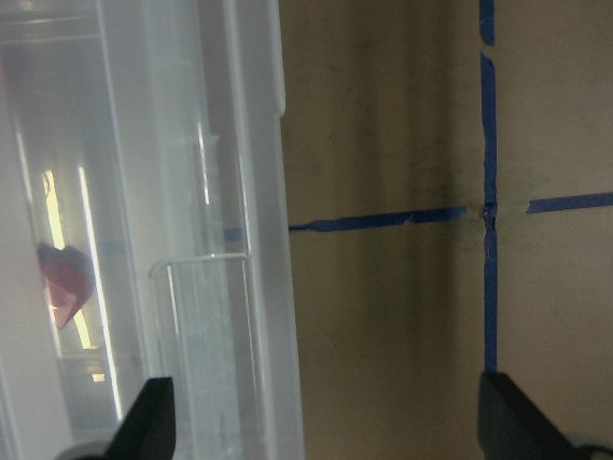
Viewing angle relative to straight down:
16 deg
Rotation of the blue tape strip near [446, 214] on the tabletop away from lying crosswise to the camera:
5 deg
